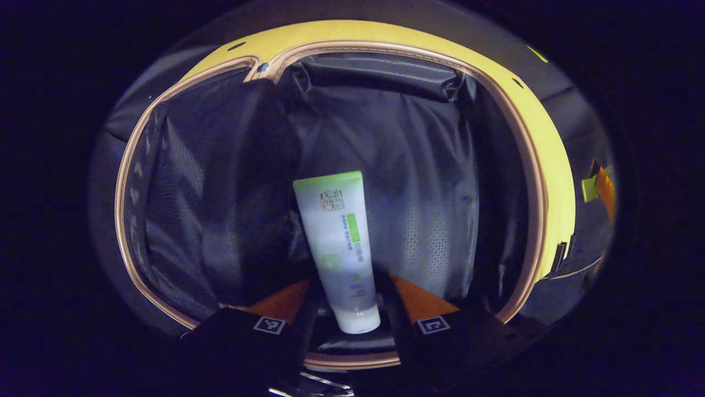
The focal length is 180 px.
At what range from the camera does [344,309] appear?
0.110 m

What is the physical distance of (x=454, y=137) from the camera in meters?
0.165

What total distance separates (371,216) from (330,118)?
0.377 feet

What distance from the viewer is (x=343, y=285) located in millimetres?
108

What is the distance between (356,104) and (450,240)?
186 millimetres

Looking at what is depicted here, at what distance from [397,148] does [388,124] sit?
0.032 metres

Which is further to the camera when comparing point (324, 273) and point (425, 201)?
point (425, 201)

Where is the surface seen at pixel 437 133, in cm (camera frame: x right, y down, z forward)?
(9.3, -8.6, 16.4)

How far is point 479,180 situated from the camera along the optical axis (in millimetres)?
162

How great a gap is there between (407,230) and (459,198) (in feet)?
0.229

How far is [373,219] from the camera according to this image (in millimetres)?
151

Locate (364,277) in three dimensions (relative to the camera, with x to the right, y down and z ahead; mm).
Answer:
(8, 58, 109)

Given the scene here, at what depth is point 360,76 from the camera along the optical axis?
0.469ft

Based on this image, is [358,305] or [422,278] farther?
[422,278]

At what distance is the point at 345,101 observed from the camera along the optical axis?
159 millimetres

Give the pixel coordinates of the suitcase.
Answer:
[165, 182]

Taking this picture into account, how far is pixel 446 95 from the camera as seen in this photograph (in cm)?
15.8
